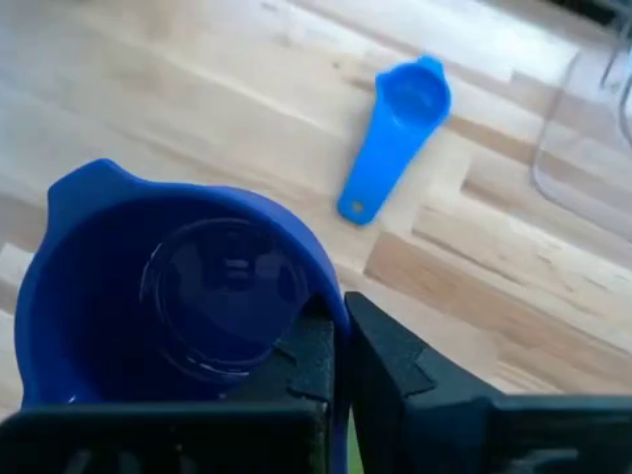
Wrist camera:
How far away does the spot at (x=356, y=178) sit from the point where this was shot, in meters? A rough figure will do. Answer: About 0.32m.
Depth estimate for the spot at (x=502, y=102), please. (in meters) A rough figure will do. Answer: The camera is 0.35m from the spot at (x=502, y=102).
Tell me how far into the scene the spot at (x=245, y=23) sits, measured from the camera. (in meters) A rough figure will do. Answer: The spot at (x=245, y=23) sits about 0.34m away.
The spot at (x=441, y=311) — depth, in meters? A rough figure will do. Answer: It's 0.32m away.
